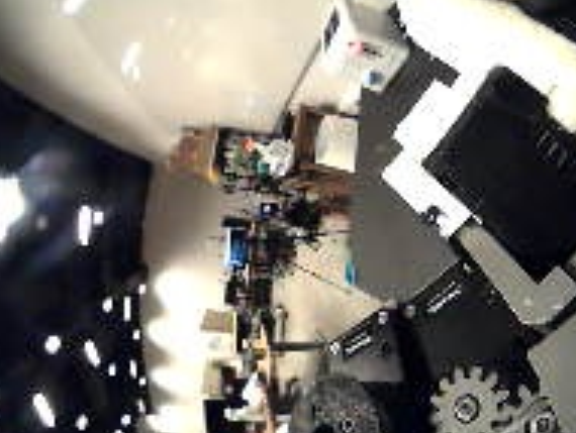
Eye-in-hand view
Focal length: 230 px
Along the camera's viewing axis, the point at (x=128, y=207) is 487 centimeters out.
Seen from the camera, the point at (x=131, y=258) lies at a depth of 502 centimeters.
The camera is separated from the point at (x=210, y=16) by 72 centimeters.
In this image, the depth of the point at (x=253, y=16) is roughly 71 centimeters.
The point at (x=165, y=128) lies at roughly 247 centimeters from the camera.
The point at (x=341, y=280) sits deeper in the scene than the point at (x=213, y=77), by 113 centimeters.
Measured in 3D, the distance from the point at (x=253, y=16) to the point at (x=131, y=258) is 595 centimeters.
